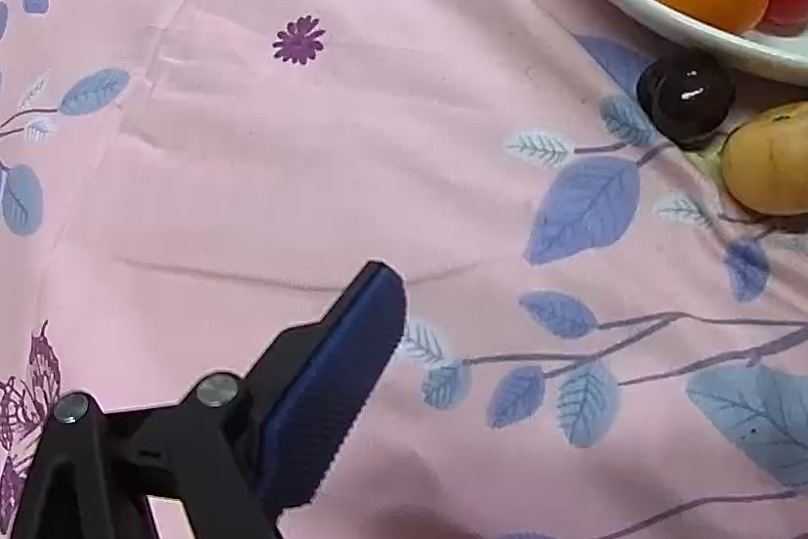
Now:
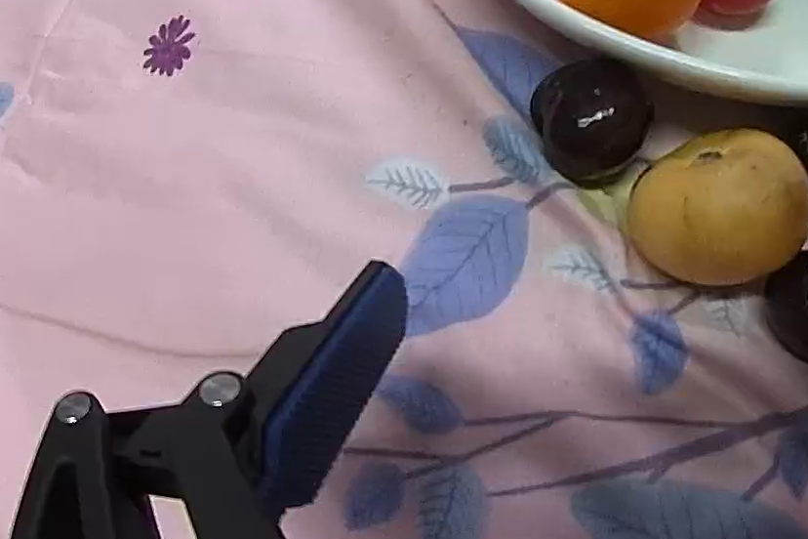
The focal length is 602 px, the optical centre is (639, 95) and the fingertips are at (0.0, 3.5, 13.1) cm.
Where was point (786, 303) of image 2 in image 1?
out of view
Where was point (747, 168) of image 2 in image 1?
out of view
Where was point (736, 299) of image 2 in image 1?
[802, 233]
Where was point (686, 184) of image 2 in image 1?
[770, 132]
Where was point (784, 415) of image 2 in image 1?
out of view
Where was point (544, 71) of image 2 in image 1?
[643, 64]
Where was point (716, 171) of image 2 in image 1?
[791, 123]
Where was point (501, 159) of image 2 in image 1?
[615, 128]
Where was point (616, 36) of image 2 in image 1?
[710, 31]
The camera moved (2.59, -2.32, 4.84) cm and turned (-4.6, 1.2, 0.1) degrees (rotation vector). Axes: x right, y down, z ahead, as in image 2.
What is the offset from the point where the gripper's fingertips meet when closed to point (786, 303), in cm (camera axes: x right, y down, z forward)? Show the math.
Match in image 1: out of view, so can't triangulate
Depth by eye ≈ 13.8 cm
Right of the camera ≈ 3.6 cm
Down from the camera ≈ 5.1 cm
Offset = (right, down, depth) − fingertips = (3.6, 5.1, 13.8) − (0.0, 3.5, 13.1) = (3.6, 1.6, 0.7) cm
Would closing now pinch that exact spot? maybe
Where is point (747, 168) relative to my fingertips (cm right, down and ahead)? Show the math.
Match in image 1: out of view, so can't triangulate
Depth by eye ≈ 13.6 cm
Right of the camera = (x − centre x) × depth / focal length = (747 − 639) × 13.6 / 602 = 2.4 cm
Down from the camera = (y − centre y) × depth / focal length = (168 − 95) × 13.6 / 602 = 1.6 cm
Offset = (right, down, depth) − fingertips = (2.4, 1.6, 13.6) − (0.0, 3.5, 13.1) = (2.4, -1.9, 0.5) cm
Would closing now pinch that exact spot? maybe
